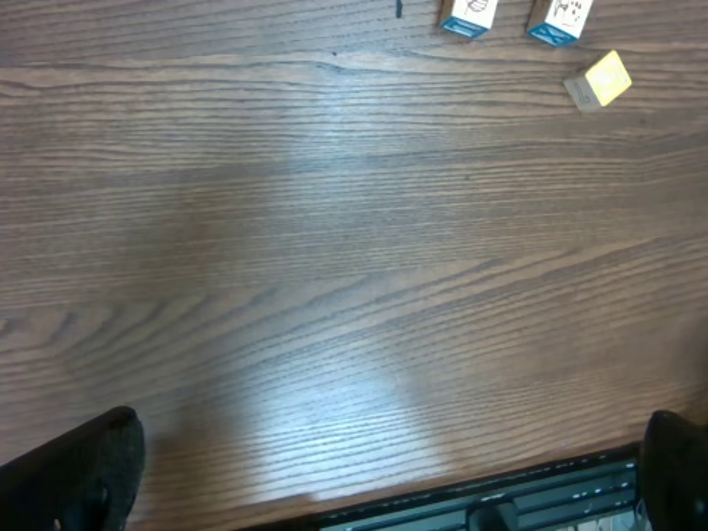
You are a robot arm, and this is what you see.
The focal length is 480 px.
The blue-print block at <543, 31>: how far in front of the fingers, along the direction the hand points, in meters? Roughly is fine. Approx. 0.32 m.
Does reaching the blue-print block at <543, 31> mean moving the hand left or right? I'm going with right.
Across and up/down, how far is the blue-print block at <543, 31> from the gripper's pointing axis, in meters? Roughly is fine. It's 0.12 m right and 0.07 m up.
